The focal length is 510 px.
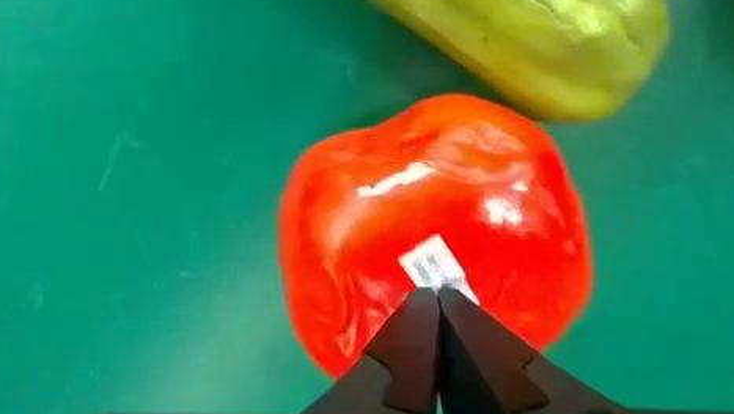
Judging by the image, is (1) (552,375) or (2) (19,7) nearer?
(1) (552,375)

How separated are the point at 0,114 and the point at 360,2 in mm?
120

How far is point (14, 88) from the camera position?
0.166m

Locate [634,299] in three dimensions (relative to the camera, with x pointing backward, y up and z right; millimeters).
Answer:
(-182, -34, 99)

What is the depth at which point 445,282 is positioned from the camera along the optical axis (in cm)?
11.7

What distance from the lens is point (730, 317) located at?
183 millimetres

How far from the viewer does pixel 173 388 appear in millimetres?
196

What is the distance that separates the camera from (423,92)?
163 millimetres

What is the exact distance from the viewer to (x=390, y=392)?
0.205 feet

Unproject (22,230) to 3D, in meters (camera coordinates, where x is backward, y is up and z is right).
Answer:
(-0.179, -0.008, -0.118)

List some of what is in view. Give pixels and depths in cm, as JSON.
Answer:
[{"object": "red tomato", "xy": [429, 199], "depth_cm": 11.9}, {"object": "green vegetable", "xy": [516, 10], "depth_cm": 10.8}]

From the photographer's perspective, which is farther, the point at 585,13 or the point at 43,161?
the point at 43,161

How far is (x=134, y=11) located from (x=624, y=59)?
0.454 feet

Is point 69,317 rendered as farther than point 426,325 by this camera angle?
Yes

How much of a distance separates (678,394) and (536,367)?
6.70 inches

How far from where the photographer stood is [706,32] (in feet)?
0.509

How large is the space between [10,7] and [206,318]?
4.53 inches

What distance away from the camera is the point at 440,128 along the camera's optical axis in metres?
0.127
